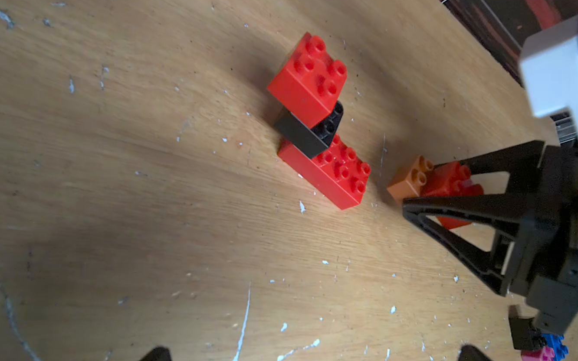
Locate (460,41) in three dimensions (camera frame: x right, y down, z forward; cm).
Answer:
(28.5, -21.4, 47.5)

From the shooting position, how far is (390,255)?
23.9 cm

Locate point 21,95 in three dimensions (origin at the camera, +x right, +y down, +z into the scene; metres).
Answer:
(-0.114, -0.034, 0.135)

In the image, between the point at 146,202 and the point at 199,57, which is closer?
the point at 146,202

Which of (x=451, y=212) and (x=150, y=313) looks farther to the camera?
(x=451, y=212)

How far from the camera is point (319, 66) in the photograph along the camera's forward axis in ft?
0.51

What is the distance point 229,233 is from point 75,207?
0.07 metres

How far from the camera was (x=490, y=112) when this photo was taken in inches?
18.58

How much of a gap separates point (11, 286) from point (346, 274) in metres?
0.17

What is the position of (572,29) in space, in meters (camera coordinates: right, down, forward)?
(0.116, -0.058, 0.115)

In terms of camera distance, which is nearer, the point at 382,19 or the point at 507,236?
the point at 507,236

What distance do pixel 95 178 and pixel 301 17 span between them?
200mm

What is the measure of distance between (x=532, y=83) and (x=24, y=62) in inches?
8.79

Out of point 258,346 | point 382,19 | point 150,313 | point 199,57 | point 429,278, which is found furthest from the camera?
point 382,19

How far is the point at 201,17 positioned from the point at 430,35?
346 mm

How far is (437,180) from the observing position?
20.8 cm

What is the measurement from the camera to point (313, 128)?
17.4 cm

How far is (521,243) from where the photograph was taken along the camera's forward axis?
0.508 ft

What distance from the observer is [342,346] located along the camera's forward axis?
0.618ft

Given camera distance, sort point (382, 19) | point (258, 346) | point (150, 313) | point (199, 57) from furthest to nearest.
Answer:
point (382, 19)
point (199, 57)
point (258, 346)
point (150, 313)

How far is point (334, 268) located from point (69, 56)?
186 mm

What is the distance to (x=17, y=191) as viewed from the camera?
0.12 m

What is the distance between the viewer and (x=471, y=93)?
445 mm
